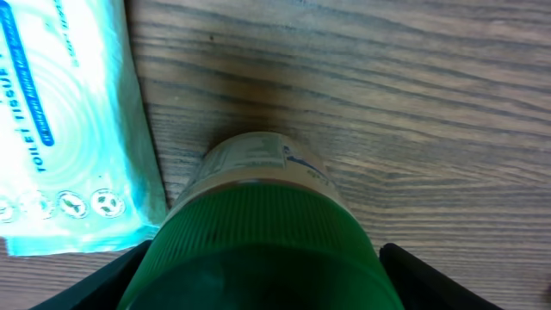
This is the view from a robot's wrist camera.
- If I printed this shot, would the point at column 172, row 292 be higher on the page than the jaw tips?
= no
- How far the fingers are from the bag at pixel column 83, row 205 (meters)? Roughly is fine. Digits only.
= 0.08
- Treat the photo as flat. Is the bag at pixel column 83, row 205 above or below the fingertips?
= above
